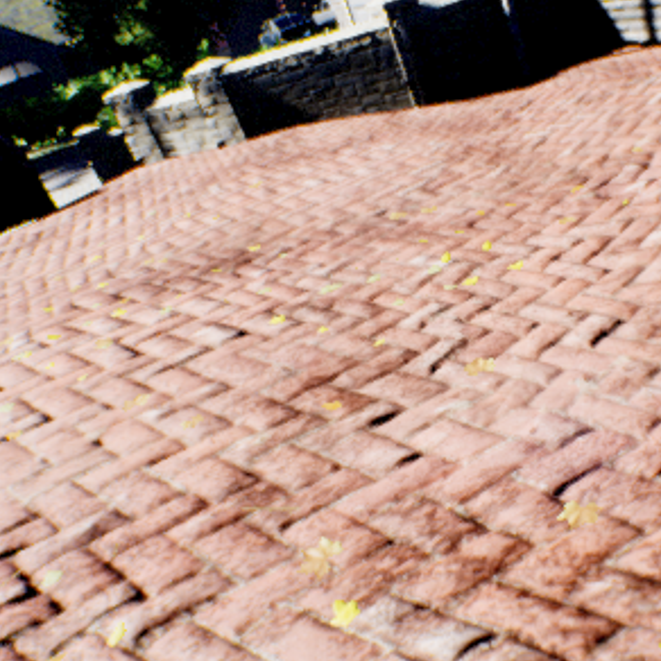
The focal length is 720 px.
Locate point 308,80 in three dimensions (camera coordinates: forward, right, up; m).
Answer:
(7.98, -0.20, 2.75)

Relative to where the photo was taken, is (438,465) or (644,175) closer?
(438,465)

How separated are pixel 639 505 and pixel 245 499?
57.3 inches

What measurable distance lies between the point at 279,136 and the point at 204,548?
6.14 m

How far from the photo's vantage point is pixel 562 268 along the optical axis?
363 cm

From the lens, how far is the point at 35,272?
6577 mm

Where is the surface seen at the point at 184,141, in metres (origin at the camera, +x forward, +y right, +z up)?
(9.09, -1.69, 2.30)

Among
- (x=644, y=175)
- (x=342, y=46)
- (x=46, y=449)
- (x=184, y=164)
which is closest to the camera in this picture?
(x=46, y=449)

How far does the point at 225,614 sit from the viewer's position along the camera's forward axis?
2.41 m

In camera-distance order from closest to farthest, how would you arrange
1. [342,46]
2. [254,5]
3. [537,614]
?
[537,614], [342,46], [254,5]

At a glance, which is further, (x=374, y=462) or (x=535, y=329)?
(x=535, y=329)

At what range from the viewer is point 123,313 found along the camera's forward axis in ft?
16.1

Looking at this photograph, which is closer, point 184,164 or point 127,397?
point 127,397

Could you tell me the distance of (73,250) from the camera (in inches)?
269

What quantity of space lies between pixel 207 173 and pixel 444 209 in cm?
363

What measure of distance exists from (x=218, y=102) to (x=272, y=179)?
2.25 metres

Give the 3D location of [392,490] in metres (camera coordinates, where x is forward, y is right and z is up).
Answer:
(2.62, 0.24, -0.57)

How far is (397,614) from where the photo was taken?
2154 mm

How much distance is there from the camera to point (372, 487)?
2.67 m

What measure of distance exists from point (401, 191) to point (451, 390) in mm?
2771

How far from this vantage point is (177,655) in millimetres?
2336

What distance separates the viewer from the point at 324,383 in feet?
11.1

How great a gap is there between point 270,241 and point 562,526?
3.55 metres
